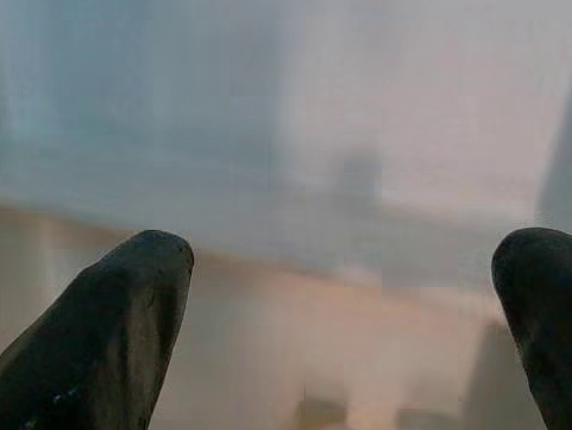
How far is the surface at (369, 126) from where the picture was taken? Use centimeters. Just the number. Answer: 19.6
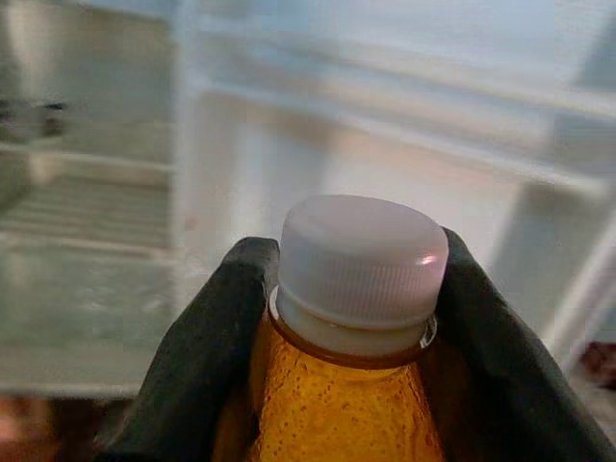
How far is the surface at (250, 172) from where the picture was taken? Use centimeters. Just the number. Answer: 38.3
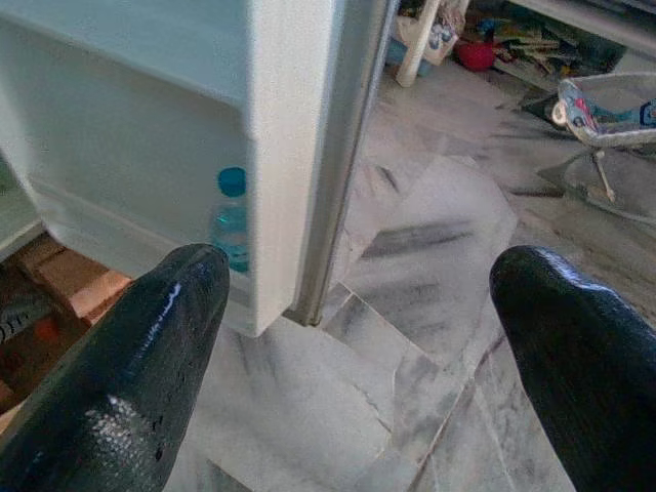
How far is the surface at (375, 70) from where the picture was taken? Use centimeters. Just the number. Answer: 32.2
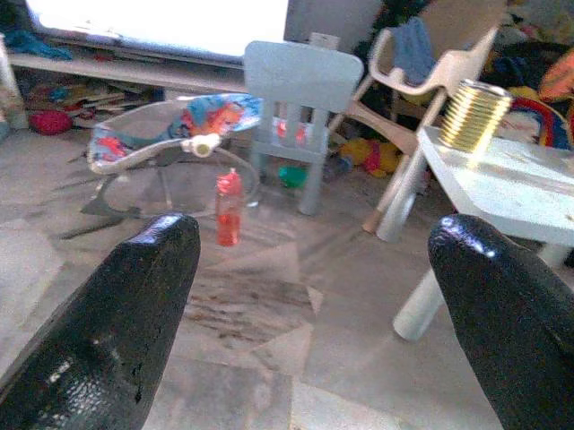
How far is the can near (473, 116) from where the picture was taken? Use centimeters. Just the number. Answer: 102.0
